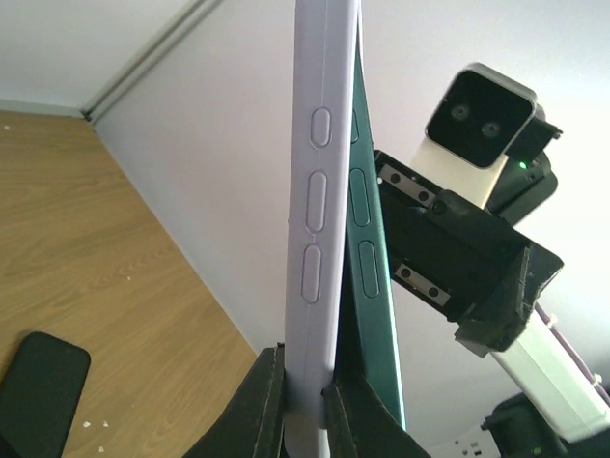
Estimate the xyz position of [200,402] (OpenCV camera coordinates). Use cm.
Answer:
(-15.7, 25.9, 55.9)

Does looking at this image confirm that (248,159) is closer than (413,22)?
No

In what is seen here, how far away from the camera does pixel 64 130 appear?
2.117 ft

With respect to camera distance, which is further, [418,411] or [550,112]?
[418,411]

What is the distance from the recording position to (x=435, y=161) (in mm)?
218

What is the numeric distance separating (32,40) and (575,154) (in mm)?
848

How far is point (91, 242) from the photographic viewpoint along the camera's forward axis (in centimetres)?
55.7

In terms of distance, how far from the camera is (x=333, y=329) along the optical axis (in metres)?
0.07

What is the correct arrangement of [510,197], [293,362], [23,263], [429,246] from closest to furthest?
[293,362] → [429,246] → [510,197] → [23,263]

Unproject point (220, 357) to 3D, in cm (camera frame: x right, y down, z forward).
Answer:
(-14.7, 22.3, 65.5)

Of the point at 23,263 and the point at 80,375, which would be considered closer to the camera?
the point at 80,375

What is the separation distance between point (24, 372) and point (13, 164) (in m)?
0.30

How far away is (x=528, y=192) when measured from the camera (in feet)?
0.90

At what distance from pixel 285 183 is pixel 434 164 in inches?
20.66

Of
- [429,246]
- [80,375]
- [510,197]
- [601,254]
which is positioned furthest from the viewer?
[601,254]

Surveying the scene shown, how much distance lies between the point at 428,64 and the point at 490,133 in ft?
1.68

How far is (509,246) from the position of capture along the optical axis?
20.1 cm

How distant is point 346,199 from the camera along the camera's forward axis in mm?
72

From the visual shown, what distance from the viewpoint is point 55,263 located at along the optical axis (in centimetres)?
48.8

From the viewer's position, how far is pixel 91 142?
69.1 centimetres

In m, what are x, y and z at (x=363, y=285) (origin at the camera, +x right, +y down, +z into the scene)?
(0.012, 0.012, 0.078)

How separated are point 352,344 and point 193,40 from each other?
0.76 m

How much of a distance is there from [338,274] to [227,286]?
75.0 centimetres
